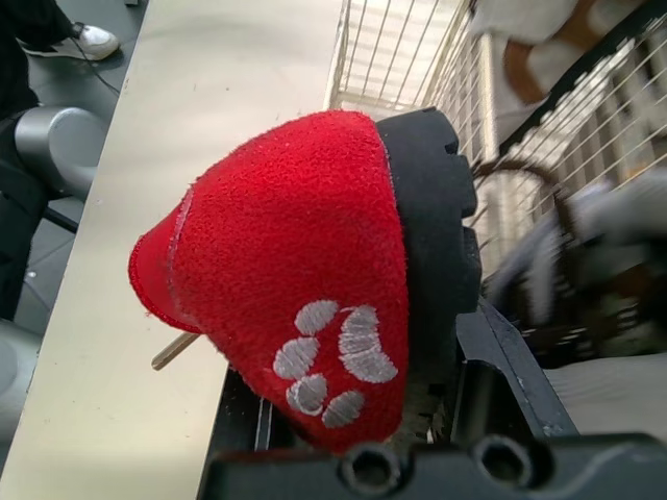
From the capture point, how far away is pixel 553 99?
0.19 m

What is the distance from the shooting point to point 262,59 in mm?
335

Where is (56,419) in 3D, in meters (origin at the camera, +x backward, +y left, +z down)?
(-0.225, 0.154, 0.096)

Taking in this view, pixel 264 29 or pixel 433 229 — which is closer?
pixel 433 229

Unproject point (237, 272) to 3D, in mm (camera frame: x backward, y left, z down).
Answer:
(-52, 12, 3)

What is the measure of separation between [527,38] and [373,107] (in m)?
0.18

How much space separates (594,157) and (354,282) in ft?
0.72

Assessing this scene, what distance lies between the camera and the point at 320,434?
6.2cm

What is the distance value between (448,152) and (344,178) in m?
0.02

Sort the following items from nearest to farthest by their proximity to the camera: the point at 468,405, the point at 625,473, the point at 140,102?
the point at 625,473 → the point at 468,405 → the point at 140,102

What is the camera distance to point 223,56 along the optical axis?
331 mm

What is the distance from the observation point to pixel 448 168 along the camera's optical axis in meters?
0.06

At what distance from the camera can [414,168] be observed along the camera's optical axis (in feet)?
0.20

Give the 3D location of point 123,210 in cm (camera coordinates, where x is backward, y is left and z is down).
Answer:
(-27.2, 14.1, -2.4)

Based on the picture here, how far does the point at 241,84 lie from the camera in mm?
323

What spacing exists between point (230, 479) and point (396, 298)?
0.03 meters

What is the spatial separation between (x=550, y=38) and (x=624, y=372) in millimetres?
133

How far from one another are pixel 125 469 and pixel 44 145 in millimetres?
297

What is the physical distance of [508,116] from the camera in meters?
0.20

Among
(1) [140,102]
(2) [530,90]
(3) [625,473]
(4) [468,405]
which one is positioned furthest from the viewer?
(1) [140,102]

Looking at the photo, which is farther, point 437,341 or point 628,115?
point 628,115

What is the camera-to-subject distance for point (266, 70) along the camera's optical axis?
33.1 centimetres

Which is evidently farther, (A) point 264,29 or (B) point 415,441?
(A) point 264,29
